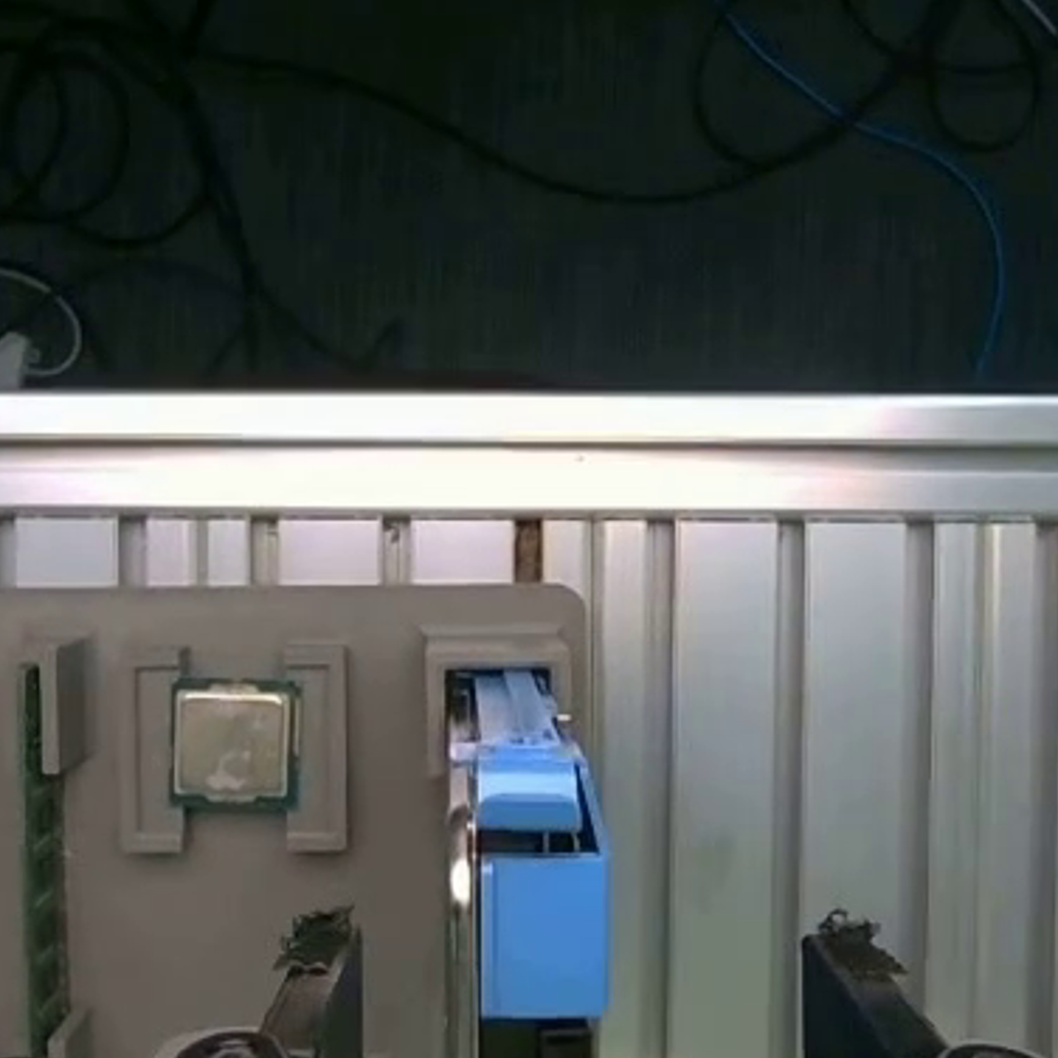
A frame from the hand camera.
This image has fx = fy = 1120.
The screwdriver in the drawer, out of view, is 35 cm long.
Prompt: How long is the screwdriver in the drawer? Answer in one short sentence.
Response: The screwdriver in the drawer is 35 cm long.

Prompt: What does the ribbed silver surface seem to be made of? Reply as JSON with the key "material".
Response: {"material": "metal"}

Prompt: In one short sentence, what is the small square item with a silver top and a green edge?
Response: It is a computer processor chip.

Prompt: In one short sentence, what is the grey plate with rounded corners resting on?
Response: The grey plate is resting on the ribbed silver table.

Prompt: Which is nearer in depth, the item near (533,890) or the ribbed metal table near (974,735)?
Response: the item near (533,890)

